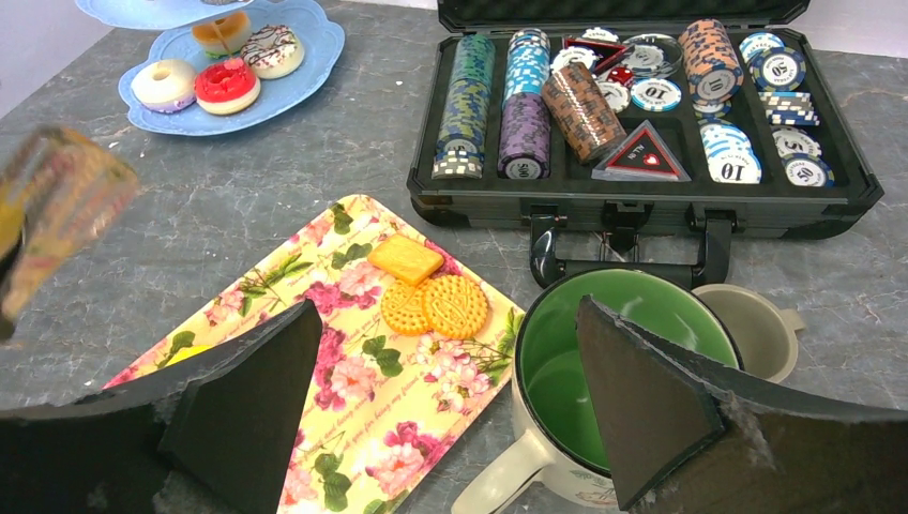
**Does moving the yellow biscuit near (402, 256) rightward, as the camera sees it, eat into the gap between it and the green-lined mug?**
Yes

**To pass between the green-lined mug and the yellow biscuit without going around either, which side of the green-lined mug should the fingers skim past, right or left?**
Left

